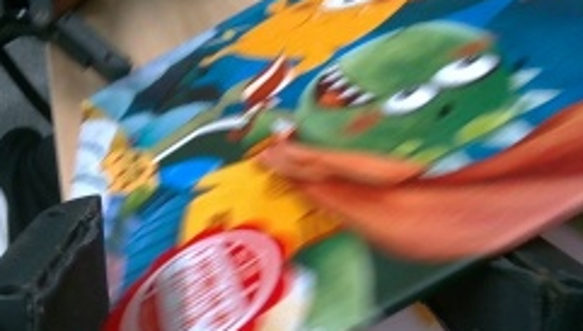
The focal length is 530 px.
Can you tell if the surface at (165, 105) is more than 10 cm away from the camera? Reply YES or NO.

YES

Can you tell if the surface at (446, 312) is more than 20 cm away from the camera? Reply YES or NO.

NO

Estimate the distance from the camera to the surface at (59, 61).

30.1 cm

Please report the distance between the lens and the book at (439, 97).

12.1 cm

